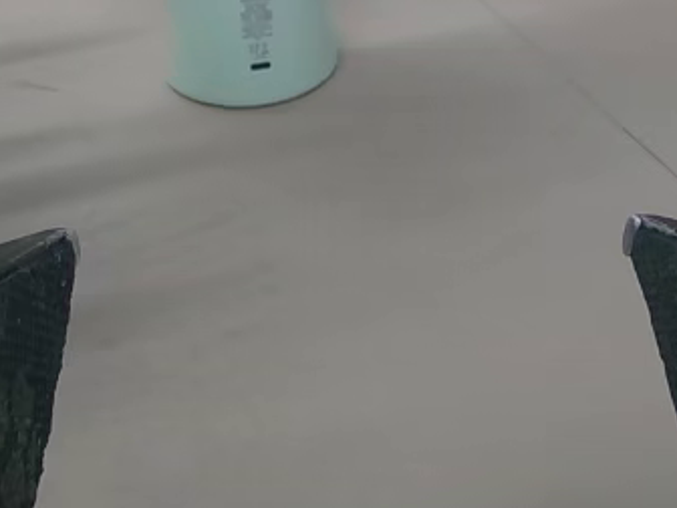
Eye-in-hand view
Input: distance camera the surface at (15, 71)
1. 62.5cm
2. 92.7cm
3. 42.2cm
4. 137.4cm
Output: 3
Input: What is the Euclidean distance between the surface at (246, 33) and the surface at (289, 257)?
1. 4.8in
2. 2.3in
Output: 1
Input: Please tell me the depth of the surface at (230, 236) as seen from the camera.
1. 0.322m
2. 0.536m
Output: 1
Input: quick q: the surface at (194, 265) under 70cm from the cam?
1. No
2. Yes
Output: 2
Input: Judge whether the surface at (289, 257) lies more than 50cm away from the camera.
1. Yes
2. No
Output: 2
